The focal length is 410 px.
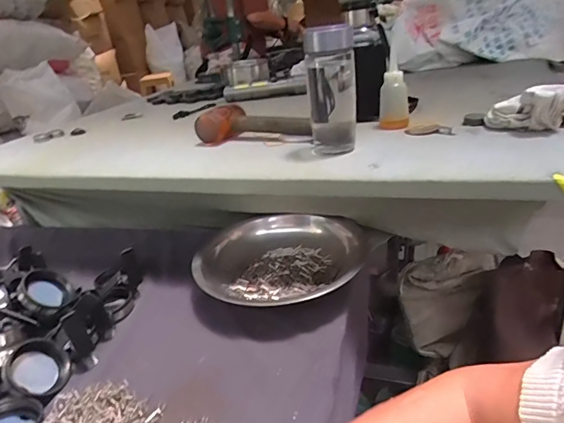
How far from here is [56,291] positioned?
2.022 ft

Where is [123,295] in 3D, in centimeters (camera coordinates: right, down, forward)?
(-24.7, 13.1, 64.5)

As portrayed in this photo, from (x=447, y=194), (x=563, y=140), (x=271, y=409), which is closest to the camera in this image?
(x=271, y=409)

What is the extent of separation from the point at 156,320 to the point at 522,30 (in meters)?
1.15

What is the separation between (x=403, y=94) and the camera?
680mm

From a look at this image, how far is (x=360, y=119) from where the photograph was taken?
0.73m

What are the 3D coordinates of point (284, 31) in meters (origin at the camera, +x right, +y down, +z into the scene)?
(0.013, -0.789, 1.815)

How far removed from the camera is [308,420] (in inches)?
17.10

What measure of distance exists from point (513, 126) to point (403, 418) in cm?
47.1

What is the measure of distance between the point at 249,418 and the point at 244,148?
16.45 inches

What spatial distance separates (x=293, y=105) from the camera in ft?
3.48

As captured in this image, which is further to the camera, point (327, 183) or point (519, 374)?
point (327, 183)

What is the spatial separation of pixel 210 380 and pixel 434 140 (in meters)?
0.45

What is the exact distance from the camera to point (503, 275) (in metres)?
0.71

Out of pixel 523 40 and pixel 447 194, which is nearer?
pixel 447 194

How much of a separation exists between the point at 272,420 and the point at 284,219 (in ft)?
1.14

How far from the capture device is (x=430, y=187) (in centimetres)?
48.8

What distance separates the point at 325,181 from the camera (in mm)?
531

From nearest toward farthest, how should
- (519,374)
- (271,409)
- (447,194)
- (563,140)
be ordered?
(519,374)
(271,409)
(447,194)
(563,140)

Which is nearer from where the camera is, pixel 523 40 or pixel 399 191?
pixel 399 191

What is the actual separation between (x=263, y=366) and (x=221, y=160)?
12.49 inches

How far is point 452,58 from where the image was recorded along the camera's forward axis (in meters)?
1.10

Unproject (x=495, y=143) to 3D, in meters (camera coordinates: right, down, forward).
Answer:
(0.299, -0.095, 0.581)
